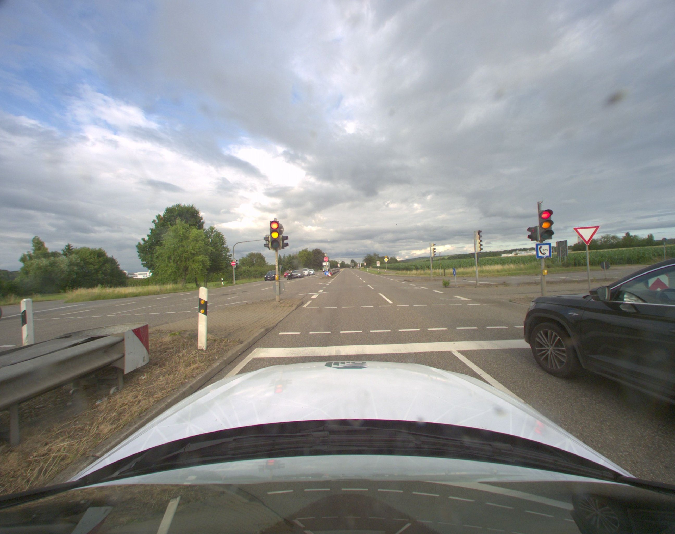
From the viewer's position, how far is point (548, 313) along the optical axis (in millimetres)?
3472

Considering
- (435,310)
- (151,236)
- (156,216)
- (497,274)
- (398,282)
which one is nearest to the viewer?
(435,310)

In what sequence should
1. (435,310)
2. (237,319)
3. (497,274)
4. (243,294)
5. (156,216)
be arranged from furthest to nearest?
(156,216), (497,274), (243,294), (435,310), (237,319)

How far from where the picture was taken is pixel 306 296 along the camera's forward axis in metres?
13.7

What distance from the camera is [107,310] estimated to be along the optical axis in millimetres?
13320

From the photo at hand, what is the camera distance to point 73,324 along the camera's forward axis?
887 centimetres

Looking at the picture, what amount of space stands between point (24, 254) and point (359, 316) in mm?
98157

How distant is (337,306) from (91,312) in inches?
507

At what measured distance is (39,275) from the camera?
6498 centimetres

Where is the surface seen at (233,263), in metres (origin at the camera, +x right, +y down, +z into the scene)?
(-15.08, -0.25, 35.05)

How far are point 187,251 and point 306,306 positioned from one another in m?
27.1

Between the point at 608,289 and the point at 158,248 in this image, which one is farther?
the point at 158,248

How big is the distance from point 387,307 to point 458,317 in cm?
269

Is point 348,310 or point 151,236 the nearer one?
point 348,310

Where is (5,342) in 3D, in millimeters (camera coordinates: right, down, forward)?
(-9046, 2028, 6775)

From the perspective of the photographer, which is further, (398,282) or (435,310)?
(398,282)

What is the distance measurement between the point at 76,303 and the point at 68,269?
72780mm

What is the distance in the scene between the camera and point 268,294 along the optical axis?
16.3 m

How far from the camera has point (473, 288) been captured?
1631 cm

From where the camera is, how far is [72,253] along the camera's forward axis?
76484 millimetres

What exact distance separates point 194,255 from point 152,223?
765cm

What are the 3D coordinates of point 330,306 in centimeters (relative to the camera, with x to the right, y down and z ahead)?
(-44, 158, 978)

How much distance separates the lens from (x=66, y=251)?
77778 mm
